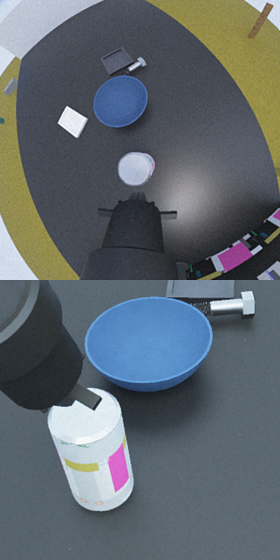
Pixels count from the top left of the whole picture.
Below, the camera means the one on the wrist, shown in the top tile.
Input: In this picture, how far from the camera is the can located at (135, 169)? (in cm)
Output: 24.1 cm.
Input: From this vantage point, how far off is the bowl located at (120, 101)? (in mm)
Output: 389 mm.
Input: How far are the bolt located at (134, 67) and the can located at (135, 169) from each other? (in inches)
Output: 12.4 in.
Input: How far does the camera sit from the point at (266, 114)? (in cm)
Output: 111.5 cm.
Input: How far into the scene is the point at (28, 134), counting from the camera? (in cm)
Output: 45.6 cm.
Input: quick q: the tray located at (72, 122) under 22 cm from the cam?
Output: No.
